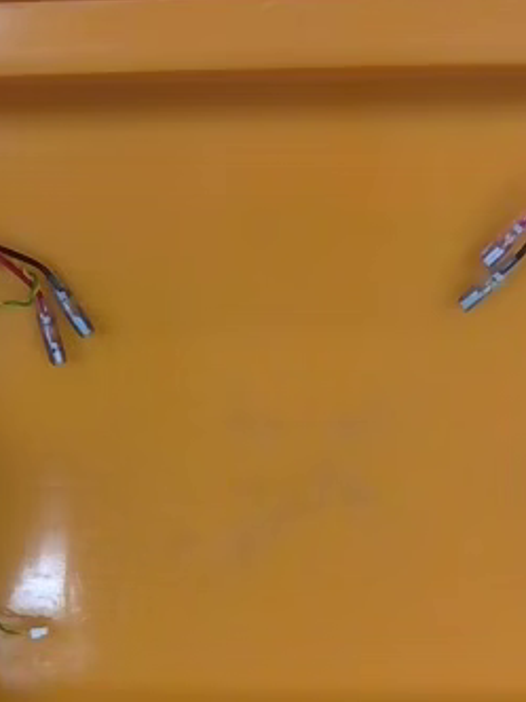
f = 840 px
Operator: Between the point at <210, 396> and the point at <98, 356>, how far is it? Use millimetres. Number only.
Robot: 39
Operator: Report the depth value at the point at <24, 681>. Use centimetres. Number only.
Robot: 32.8
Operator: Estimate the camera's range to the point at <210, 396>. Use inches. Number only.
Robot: 11.0
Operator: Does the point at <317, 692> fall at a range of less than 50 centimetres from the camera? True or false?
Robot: true
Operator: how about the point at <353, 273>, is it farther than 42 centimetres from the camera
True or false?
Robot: false
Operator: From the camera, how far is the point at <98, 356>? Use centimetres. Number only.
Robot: 27.7
